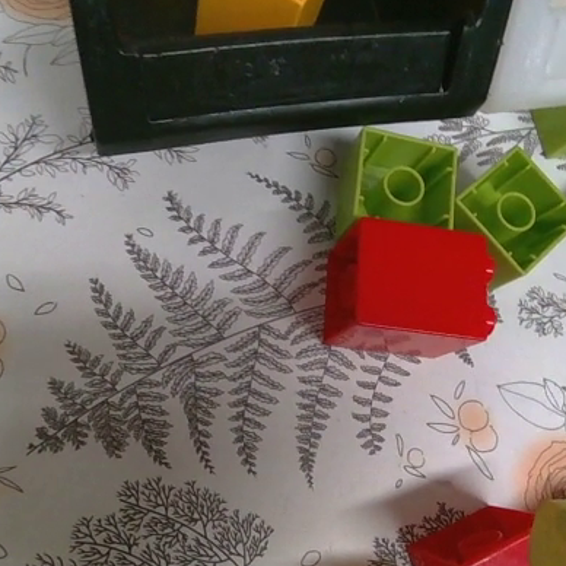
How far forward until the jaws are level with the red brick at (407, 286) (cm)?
Still 7.6 centimeters.
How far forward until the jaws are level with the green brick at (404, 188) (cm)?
Still 11.2 centimeters.
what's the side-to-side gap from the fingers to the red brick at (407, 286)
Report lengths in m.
Maybe 0.045 meters right.
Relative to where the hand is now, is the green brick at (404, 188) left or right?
I'm going with right.
